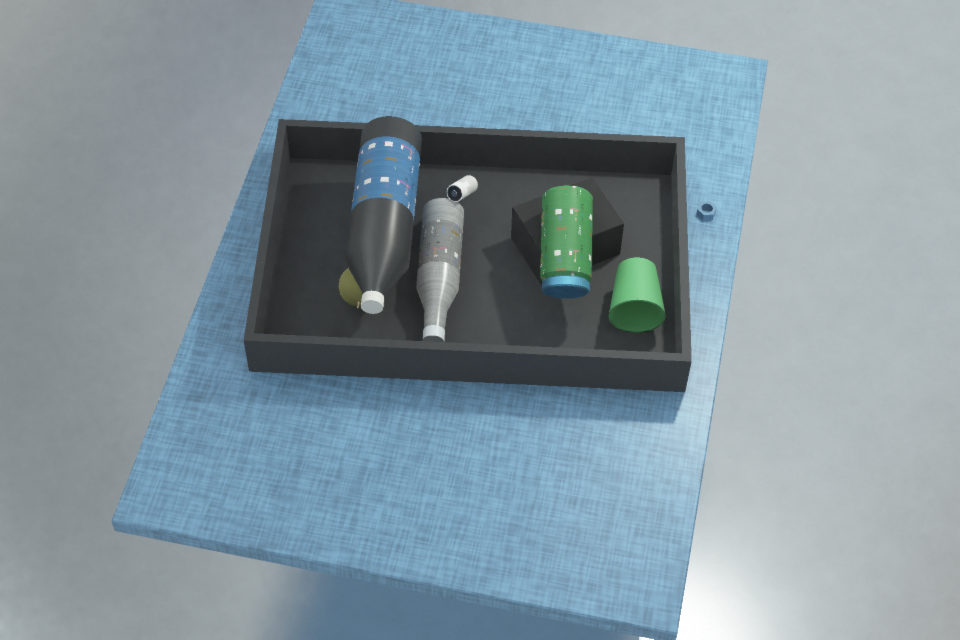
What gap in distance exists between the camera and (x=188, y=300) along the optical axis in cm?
314.7

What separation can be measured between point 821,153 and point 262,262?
1485 mm

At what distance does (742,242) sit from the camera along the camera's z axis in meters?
3.245

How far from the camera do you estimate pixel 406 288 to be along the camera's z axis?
237.7cm

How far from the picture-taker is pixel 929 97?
347.6cm

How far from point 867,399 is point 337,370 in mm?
1178

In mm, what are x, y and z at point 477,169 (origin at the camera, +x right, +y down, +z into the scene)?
(-4, -226, 2508)

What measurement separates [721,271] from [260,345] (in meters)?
0.672

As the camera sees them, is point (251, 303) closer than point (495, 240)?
Yes

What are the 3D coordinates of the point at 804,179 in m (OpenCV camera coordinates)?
(0.650, -0.282, 3.341)

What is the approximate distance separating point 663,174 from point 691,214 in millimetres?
83

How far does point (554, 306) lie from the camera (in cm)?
236.2

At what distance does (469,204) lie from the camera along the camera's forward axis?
2469 millimetres

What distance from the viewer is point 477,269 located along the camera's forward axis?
239.8 cm

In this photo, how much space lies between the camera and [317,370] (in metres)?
2.284

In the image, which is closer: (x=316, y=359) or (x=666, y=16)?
(x=316, y=359)

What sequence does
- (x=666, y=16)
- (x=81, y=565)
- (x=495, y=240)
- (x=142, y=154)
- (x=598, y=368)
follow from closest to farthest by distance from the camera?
(x=598, y=368) < (x=495, y=240) < (x=81, y=565) < (x=142, y=154) < (x=666, y=16)
